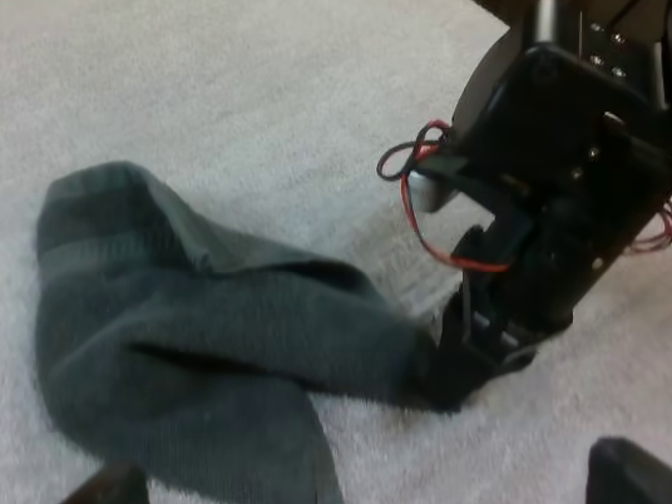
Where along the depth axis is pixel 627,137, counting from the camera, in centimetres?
28.1 cm

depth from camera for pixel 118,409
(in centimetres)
38.5 cm

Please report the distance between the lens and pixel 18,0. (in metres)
0.559 m

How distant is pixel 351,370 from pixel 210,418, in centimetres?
8.1 cm

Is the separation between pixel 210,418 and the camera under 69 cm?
Yes

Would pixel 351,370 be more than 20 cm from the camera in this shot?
Yes

